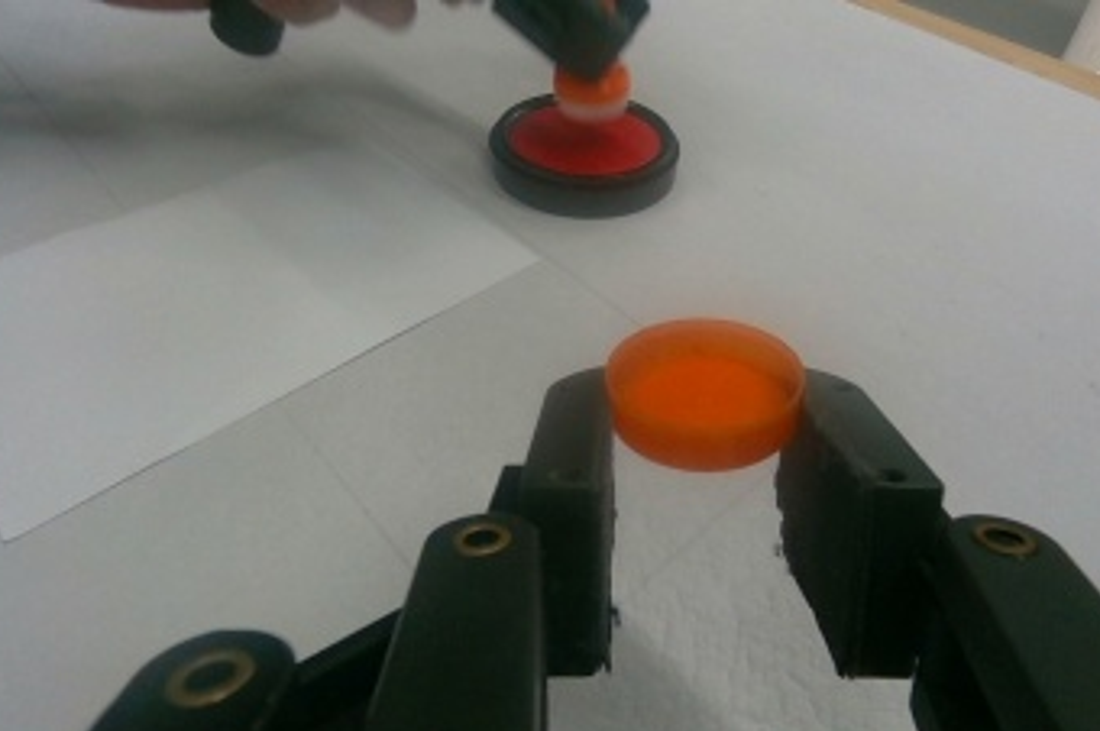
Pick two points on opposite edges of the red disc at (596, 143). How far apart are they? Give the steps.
True size ≈ 5.4 cm
Edges: (509, 133), (657, 151)
Size in pixels = sqrt((657 - 509)^2 + (151 - 133)^2) = 149 px
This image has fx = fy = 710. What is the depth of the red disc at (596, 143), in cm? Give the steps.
Distance from the camera = focal length * true size / size in pixels = 710 * 5.4 / 149 = 25.7 cm
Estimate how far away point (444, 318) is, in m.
0.203
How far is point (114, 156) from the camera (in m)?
0.245
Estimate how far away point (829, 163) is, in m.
0.283
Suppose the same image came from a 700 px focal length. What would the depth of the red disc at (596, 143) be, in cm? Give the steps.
Distance from the camera = focal length * true size / size in pixels = 700 * 5.4 / 149 = 25.4 cm
